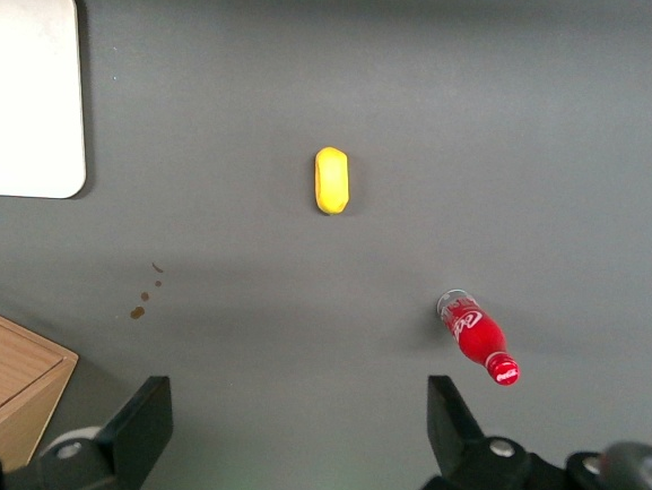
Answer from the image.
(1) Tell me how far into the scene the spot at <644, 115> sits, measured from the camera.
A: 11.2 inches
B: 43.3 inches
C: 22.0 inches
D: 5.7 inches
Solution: C
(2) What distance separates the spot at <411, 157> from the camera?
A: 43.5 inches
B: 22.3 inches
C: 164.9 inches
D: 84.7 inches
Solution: B
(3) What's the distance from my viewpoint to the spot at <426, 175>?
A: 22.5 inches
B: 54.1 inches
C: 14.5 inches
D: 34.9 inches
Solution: A
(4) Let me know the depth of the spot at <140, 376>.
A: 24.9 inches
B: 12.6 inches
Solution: A
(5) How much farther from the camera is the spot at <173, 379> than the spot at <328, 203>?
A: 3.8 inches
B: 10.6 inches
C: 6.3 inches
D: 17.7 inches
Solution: A
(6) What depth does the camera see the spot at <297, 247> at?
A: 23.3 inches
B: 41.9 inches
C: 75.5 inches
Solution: A
